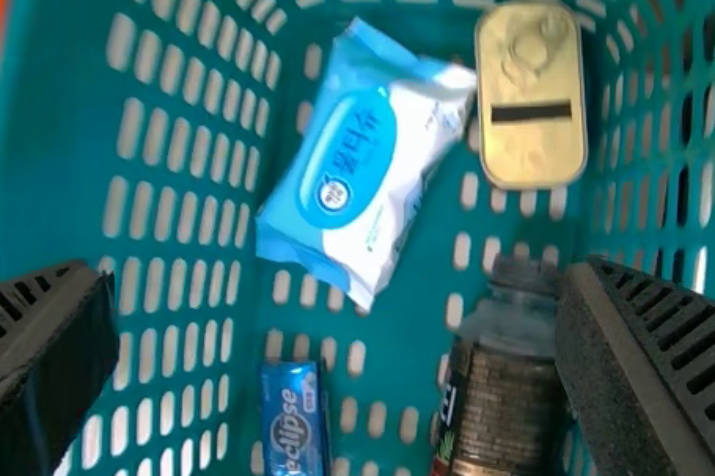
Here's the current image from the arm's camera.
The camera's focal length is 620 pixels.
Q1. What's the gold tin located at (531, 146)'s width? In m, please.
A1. 0.056

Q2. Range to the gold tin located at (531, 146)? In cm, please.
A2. 32.6

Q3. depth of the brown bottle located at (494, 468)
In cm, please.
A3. 30.1

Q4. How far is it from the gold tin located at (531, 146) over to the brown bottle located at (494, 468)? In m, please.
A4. 0.165

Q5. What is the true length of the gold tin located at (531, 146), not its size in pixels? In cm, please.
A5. 10.3

